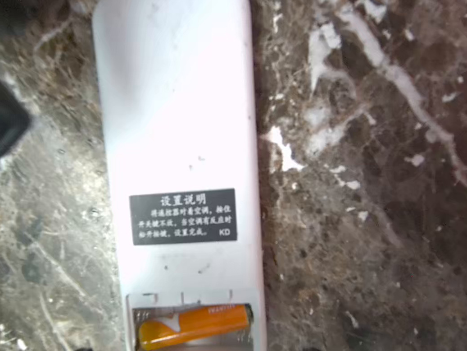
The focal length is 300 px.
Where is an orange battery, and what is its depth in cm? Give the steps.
Position in the image: (202, 322)
Opposite edges: (138, 337), (249, 312)
Size in the image = sqrt((249 - 138)**2 + (337 - 312)**2) = 114 px
True size ~ 4.3 cm
Distance = focal length * true size / size in the image = 300 * 4.3 / 114 = 11.3 cm
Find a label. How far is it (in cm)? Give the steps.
Position in the image: (178, 217)
Opposite edges: (131, 221), (235, 214)
Size in the image = sqrt((235 - 131)**2 + (221 - 214)**2) = 104 px
True size ~ 3.7 cm
Distance = focal length * true size / size in the image = 300 * 3.7 / 104 = 10.7 cm
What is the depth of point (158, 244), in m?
0.109
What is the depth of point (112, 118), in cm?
10.6
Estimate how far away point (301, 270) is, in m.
0.124
